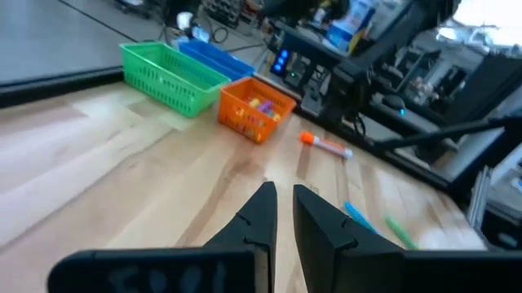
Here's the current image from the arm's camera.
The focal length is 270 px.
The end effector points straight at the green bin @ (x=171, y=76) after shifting 15 centimeters to the left and 2 centimeters up.
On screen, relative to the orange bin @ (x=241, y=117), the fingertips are lower.
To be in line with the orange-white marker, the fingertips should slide 8 centimeters to the right.
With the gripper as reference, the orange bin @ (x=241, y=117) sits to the left.
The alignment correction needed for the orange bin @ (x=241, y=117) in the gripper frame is 5 centimeters to the left and 4 centimeters down.
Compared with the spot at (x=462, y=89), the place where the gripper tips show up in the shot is lower.
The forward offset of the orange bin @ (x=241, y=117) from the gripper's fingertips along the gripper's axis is 33 centimeters.
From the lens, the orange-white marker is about 53 centimeters away.
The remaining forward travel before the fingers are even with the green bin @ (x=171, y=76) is 30 centimeters.
